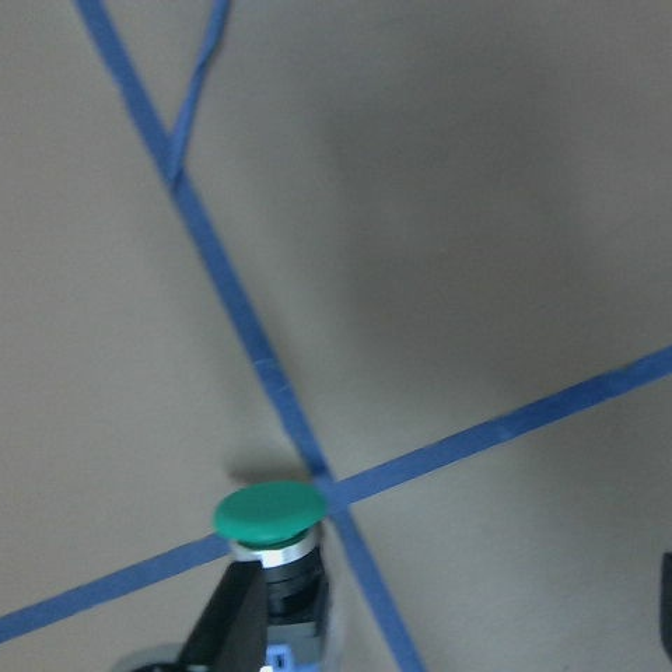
1. How far past the fingertips, in the pointing direction, is the green-capped button at 268,514 in millimeters?
72mm
2. Should you shift left or right to be lined up with the green-capped button at 268,514?
Left
